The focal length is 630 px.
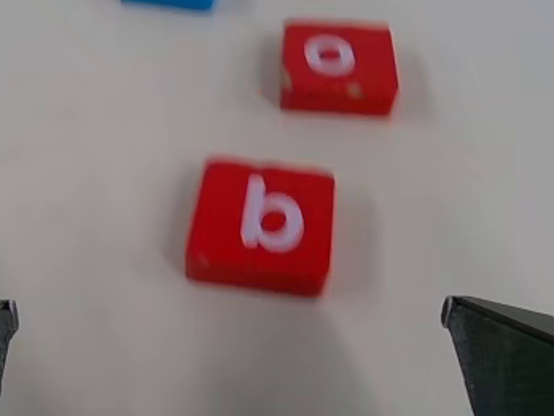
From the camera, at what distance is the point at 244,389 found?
12.5 cm

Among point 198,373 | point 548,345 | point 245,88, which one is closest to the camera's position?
point 548,345

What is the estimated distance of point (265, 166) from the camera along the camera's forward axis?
0.154m

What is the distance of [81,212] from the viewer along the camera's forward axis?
150mm

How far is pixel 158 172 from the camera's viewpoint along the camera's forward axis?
0.160 metres

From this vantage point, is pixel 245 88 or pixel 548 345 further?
pixel 245 88

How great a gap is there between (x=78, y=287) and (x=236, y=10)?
0.112 m

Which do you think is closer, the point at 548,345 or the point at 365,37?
the point at 548,345

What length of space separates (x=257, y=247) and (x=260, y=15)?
9.7 centimetres

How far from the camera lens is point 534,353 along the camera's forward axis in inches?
3.18

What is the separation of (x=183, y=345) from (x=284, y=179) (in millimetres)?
47

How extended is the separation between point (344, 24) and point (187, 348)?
0.356 ft

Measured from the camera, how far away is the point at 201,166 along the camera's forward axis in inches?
6.43

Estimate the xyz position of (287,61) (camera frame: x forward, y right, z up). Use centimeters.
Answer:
(17.8, 0.2, 4.0)

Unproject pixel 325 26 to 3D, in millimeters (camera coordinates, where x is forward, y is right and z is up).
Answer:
(189, 13, 52)

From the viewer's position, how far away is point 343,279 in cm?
14.4

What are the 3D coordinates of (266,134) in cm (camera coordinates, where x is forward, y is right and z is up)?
(17.2, -0.3, 1.9)

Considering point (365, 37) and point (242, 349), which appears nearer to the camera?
point (242, 349)

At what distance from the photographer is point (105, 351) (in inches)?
4.98

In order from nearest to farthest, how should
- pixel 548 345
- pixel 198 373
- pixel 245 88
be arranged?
1. pixel 548 345
2. pixel 198 373
3. pixel 245 88

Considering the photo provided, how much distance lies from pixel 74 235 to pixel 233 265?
1.59 inches

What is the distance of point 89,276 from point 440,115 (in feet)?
0.347

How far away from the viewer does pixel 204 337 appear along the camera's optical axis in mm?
132
